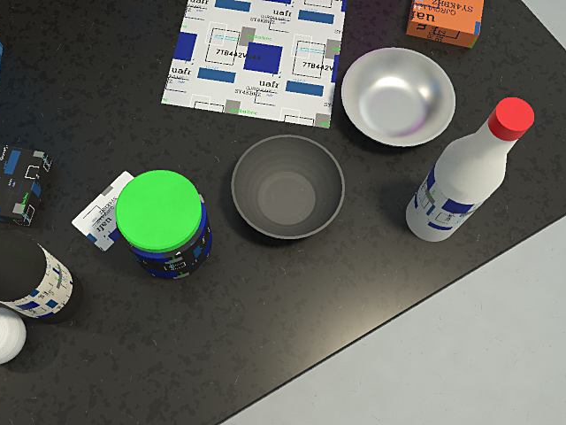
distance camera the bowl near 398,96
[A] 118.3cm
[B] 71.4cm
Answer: [B] 71.4cm
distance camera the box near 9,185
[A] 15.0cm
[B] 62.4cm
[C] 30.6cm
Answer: [B] 62.4cm
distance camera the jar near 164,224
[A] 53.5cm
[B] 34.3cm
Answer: [A] 53.5cm
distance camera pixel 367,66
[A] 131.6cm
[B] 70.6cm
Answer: [B] 70.6cm
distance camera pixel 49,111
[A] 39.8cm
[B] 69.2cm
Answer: [B] 69.2cm
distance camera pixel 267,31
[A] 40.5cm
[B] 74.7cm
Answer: [B] 74.7cm
